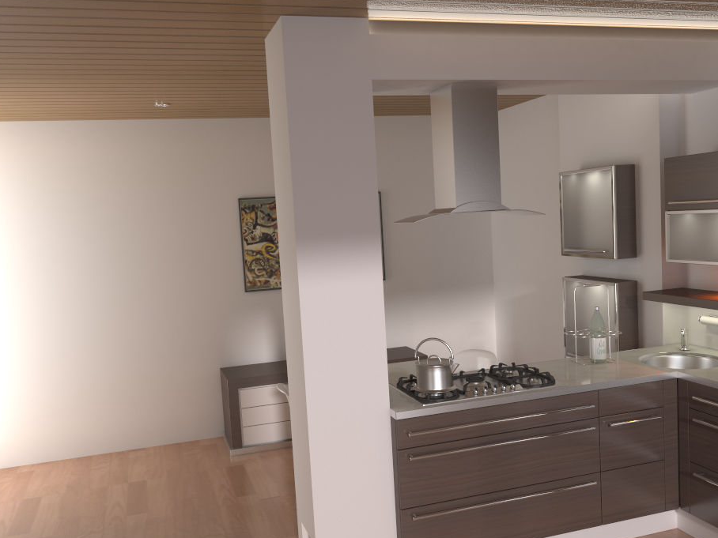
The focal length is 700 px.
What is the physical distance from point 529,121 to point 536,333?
1.81 m

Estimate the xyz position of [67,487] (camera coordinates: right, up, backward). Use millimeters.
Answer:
(-2100, -1573, -5015)

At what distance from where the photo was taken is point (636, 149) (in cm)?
449

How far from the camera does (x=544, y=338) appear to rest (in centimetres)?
594

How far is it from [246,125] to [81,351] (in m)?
2.30

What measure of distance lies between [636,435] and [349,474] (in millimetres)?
1548

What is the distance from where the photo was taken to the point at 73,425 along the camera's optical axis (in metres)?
5.65

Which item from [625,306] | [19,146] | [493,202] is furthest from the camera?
[19,146]

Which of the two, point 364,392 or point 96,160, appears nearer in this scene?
point 364,392

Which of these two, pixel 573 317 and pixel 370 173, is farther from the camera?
pixel 573 317

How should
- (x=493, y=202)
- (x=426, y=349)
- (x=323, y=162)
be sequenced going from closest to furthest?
(x=323, y=162) → (x=493, y=202) → (x=426, y=349)

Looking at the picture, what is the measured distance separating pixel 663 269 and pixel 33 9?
3679mm

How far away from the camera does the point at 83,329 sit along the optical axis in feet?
18.5

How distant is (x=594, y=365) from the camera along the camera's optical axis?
395cm

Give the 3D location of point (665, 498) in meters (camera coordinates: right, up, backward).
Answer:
(1.64, -1.23, -3.73)

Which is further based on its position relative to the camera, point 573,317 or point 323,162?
point 573,317

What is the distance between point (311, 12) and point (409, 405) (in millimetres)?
1836

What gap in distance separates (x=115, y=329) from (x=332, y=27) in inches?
140

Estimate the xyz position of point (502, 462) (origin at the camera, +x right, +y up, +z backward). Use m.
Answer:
(0.70, -0.95, -3.41)

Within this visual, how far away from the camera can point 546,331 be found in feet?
19.4

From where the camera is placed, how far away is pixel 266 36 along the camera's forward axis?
338cm

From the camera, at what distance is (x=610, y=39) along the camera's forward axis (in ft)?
11.7

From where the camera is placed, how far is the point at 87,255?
5.61 metres
